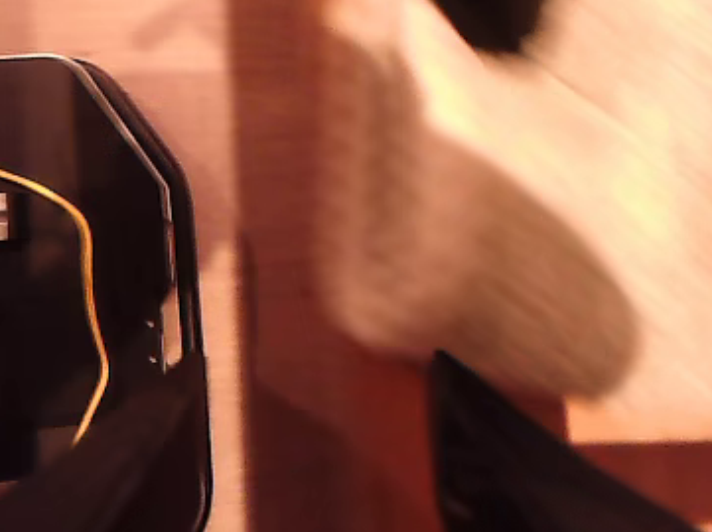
distance from camera to the surface at [620, 458] - 15.9 centimeters
which farther the surface at [373, 387] vs the surface at [75, 192] - the surface at [75, 192]
depth order the surface at [649, 359] vs the surface at [6, 211] - farther - the surface at [6, 211]
the surface at [28, 272]-the surface at [403, 131] closer to camera - the surface at [403, 131]
dist the surface at [28, 272] to the surface at [649, 359] - 68.0 centimeters
est. distance the surface at [403, 131] to the surface at [373, 387] - 4.6 centimeters
